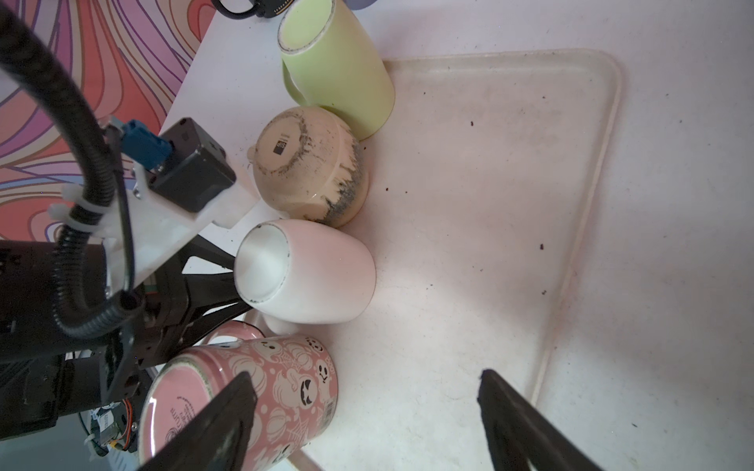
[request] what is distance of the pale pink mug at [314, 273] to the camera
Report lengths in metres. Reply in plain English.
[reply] Depth: 0.185 meters.
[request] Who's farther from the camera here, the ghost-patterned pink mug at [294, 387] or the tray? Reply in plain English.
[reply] That's the tray.
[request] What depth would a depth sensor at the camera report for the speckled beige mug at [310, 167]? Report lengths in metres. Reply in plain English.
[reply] The speckled beige mug at [310, 167] sits about 0.206 meters away.
